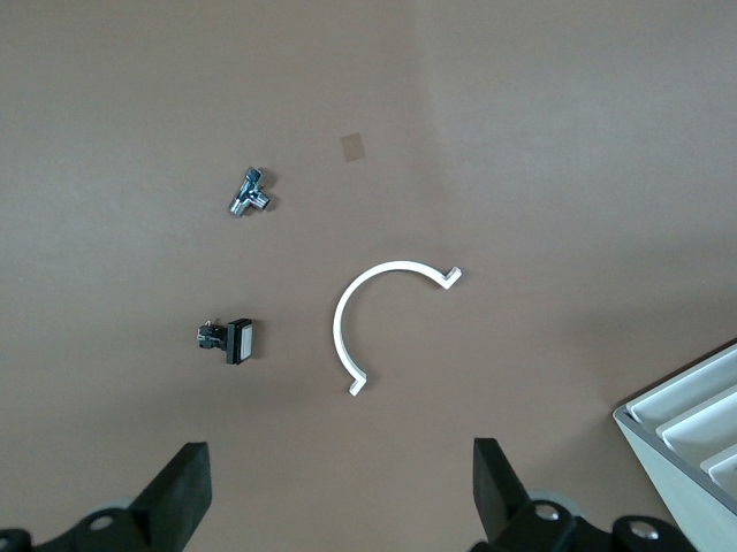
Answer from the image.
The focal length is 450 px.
<question>Give the depth of the surface at column 348, row 150 relative to the camera. (in centimeters) No need to be exact. Answer in JSON.</question>
<answer>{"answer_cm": 53}</answer>
<question>The surface at column 469, row 351 to the surface at column 696, row 354, how far in centimeters? No need to be exact. Answer in JSON.</question>
<answer>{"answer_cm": 28}</answer>
<question>From the camera, how far is the surface at column 455, row 281 in centimeters? No need to be exact. Answer in JSON.</question>
<answer>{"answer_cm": 54}</answer>
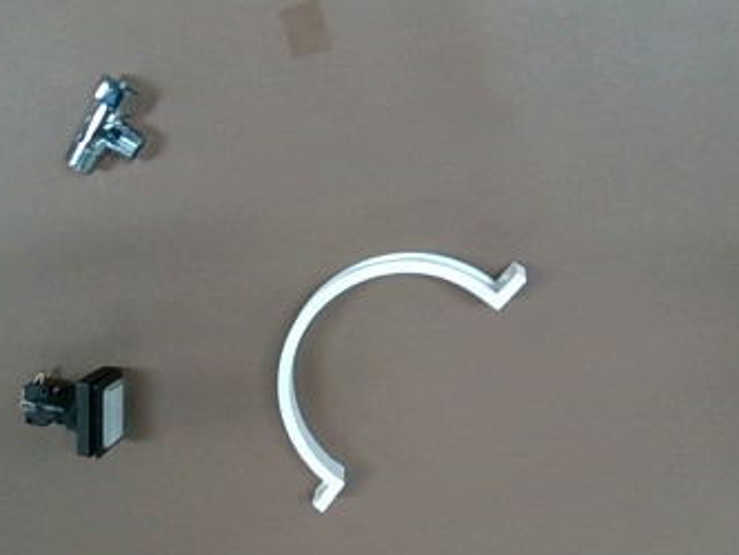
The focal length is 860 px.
<question>Give the depth of the surface at column 655, row 3 relative to the camera. (in centimeters) No need to be exact. Answer in JSON.</question>
<answer>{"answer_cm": 50}</answer>
<question>The surface at column 655, row 3 to the surface at column 464, row 85, how far in centimeters? No need to be exact. Answer in JSON.</question>
<answer>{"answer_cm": 12}</answer>
<question>From the camera, how far is the surface at column 136, row 482 in centimeters? No need to be exact. Answer in JSON.</question>
<answer>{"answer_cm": 57}</answer>
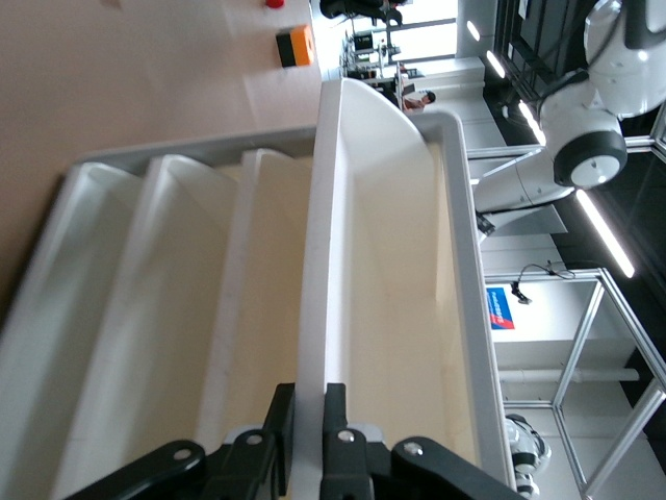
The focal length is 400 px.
<question>Give the depth of the surface at column 356, row 241 relative to the camera. (in centimeters) No need to be exact. Answer in JSON.</question>
<answer>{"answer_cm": 28}</answer>
<question>The surface at column 134, row 356 to the surface at column 609, row 160, how far in centimeters? No need to be exact. Answer in JSON.</question>
<answer>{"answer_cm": 66}</answer>
<question>From the camera, how far is the surface at column 609, row 160 in centimeters? No need to be exact. Answer in JSON.</question>
<answer>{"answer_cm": 59}</answer>
